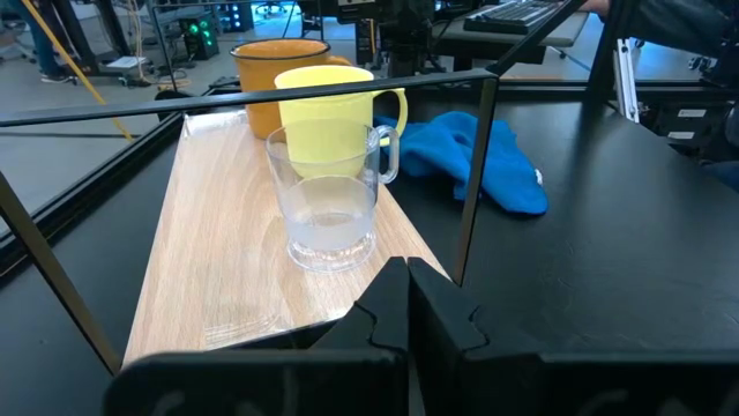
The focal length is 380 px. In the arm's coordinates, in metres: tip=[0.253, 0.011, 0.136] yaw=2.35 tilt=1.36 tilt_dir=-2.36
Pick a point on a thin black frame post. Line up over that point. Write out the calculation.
Thin black frame post: pixel (8, 202)
Going straight down, the gripper lands: below the image
Gap right in the image ≈ -0.164 m
Gap up in the image ≈ 0.053 m
Image right, in the arm's axes = (cos(yaw), sin(yaw)) = (cos(2.35), sin(2.35)) = (-0.703, 0.711)
Image up, in the arm's axes = (-sin(yaw), cos(yaw)) = (-0.711, -0.703)
Move = gap right * image right + gap up * image up = -0.164 * (-0.703, 0.711) + 0.053 * (-0.711, -0.703) = (0.078, -0.154) m
Goal = tip + move = (0.253, 0.011) + (0.078, -0.154) = (0.331, -0.143) m
Distance to move = sqrt(0.078^2 + (-0.154)^2) = 0.173 m
Lined up before moving (within 0.02 m)? 0.173 >= 0.02, so no
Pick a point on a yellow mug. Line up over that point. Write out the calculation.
Yellow mug: pixel (325, 146)
Going straight down, the gripper lands: below the image
Gap right in the image ≈ -0.046 m
Gap up in the image ≈ 0.176 m
Image right, in the arm's axes = (cos(yaw), sin(yaw)) = (cos(2.35), sin(2.35)) = (-0.703, 0.711)
Image up, in the arm's axes = (-sin(yaw), cos(yaw)) = (-0.711, -0.703)
Move = gap right * image right + gap up * image up = -0.046 * (-0.703, 0.711) + 0.176 * (-0.711, -0.703) = (-0.093, -0.156) m
Goal = tip + move = (0.253, 0.011) + (-0.093, -0.156) = (0.160, -0.145) m
Distance to move = sqrt((-0.093)^2 + (-0.156)^2) = 0.182 m
Lined up before moving (within 0.02 m)? 0.182 >= 0.02, so no
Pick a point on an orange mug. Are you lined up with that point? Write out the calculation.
Orange mug: pixel (255, 65)
Going straight down, the gripper lands: below the image
Gap right in the image ≈ -0.133 m
Gap up in the image ≈ 0.328 m
Image right, in the arm's axes = (cos(yaw), sin(yaw)) = (cos(2.35), sin(2.35)) = (-0.703, 0.711)
Image up, in the arm's axes = (-sin(yaw), cos(yaw)) = (-0.711, -0.703)
Move = gap right * image right + gap up * image up = -0.133 * (-0.703, 0.711) + 0.328 * (-0.711, -0.703) = (-0.140, -0.325) m
Goal = tip + move = (0.253, 0.011) + (-0.140, -0.325) = (0.113, -0.314) m
Distance to move = sqrt((-0.140)^2 + (-0.325)^2) = 0.354 m
Lined up (within 0.02 m)? 0.354 >= 0.02, so no
